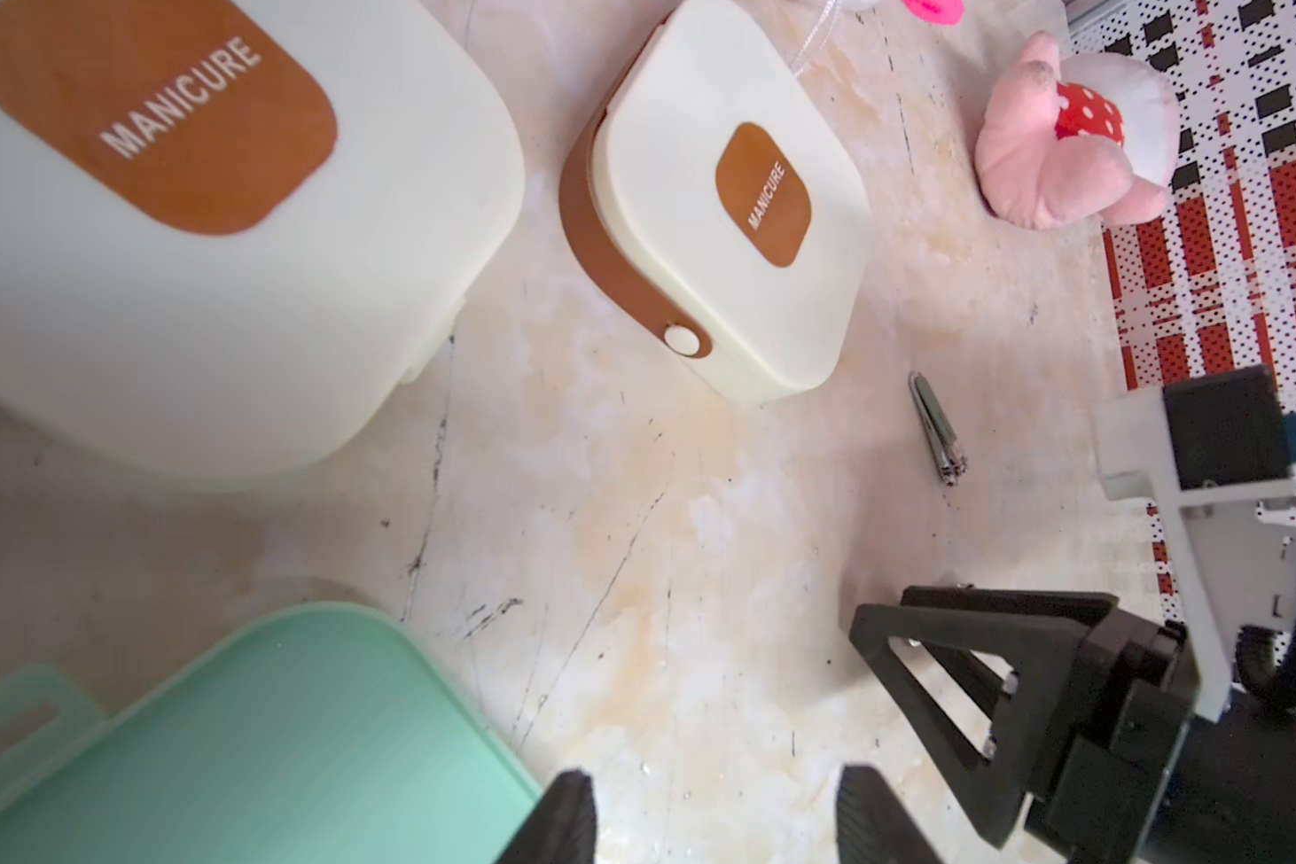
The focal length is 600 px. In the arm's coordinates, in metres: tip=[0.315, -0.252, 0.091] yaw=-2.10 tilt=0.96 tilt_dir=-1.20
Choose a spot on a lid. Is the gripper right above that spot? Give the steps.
Lid: pixel (731, 204)
Where the gripper would land: (513, 732)
Error right in the image ≈ 0.046 m
Error up in the image ≈ 0.144 m
Image right, in the arm's axes = (cos(yaw), sin(yaw)) = (cos(-2.10), sin(-2.10)) = (-0.505, -0.863)
Image up, in the arm's axes = (-sin(yaw), cos(yaw)) = (0.863, -0.505)
Move = error right × image right + error up × image up = 0.046 × (-0.505, -0.863) + 0.144 × (0.863, -0.505) = (0.101, -0.112) m
Goal = tip + move = (0.315, -0.252) + (0.101, -0.112) = (0.416, -0.364) m
Distance to move = √(0.101² + (-0.112)²) = 0.151 m
Lined up (within 0.02 m)? 0.151 ≥ 0.02, so no
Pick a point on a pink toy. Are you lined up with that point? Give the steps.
Pink toy: pixel (1080, 122)
Where the gripper would land: (513, 732)
Error right in the image ≈ 0.285 m
Error up in the image ≈ 0.283 m
Image right, in the arm's axes = (cos(yaw), sin(yaw)) = (cos(-2.10), sin(-2.10)) = (-0.505, -0.863)
Image up, in the arm's axes = (-sin(yaw), cos(yaw)) = (0.863, -0.505)
Move = error right × image right + error up × image up = 0.285 × (-0.505, -0.863) + 0.283 × (0.863, -0.505) = (0.100, -0.389) m
Goal = tip + move = (0.315, -0.252) + (0.100, -0.389) = (0.415, -0.641) m
Distance to move = √(0.100² + (-0.389)²) = 0.402 m
Lined up (within 0.02 m)? 0.402 ≥ 0.02, so no
